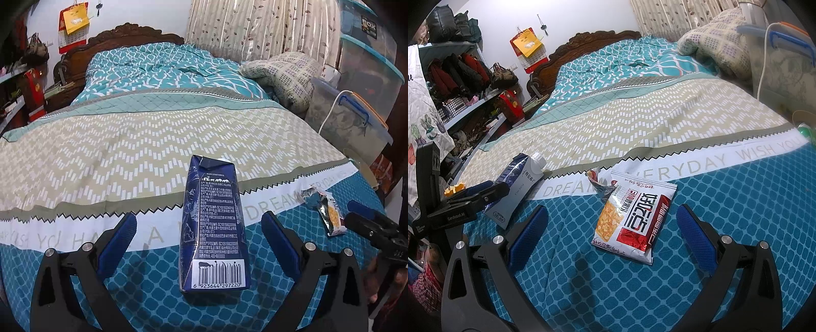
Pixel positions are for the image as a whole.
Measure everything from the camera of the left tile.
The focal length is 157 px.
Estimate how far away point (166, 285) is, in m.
0.105
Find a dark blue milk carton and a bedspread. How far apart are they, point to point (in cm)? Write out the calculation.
Dark blue milk carton: at (213, 227), depth: about 10.0 cm
Bedspread: at (76, 163), depth: about 18.7 cm
Difference across the image: about 20.5 cm
Depth difference = 18.7 - 10.0 = 8.7 cm
Straight-line distance = sqrt(difference across the image^2 + depth difference^2) = sqrt(20.5^2 + 8.7^2) = 22.3 cm
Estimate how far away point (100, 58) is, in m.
1.110
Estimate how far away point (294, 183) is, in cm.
21.3
